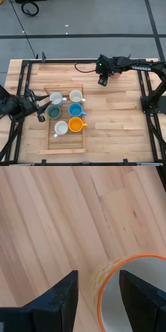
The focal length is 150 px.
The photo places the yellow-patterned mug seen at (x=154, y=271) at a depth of 14 cm.
